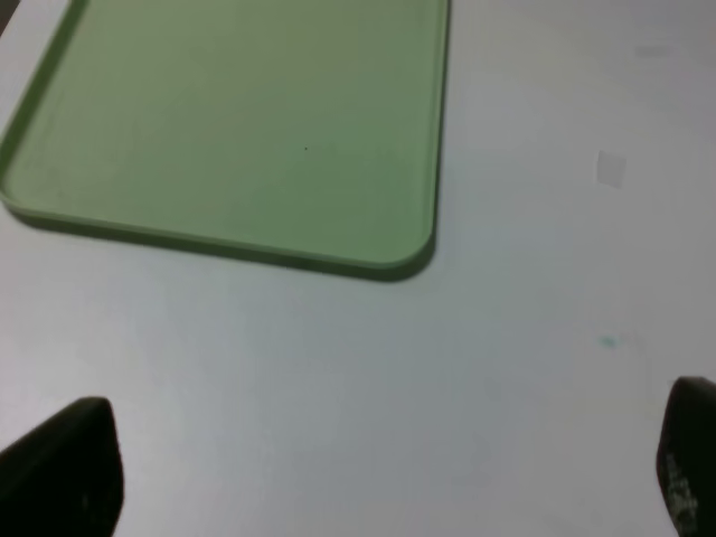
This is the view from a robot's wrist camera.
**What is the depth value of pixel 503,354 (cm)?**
Depth: 38.4 cm.

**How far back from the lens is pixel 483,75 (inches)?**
19.6 in, roughly.

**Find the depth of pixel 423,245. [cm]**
I'd say 40.5 cm.

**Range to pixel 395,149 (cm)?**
Roughly 44.9 cm.

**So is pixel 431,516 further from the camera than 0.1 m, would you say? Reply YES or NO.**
YES

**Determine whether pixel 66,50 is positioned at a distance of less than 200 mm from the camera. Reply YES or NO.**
NO

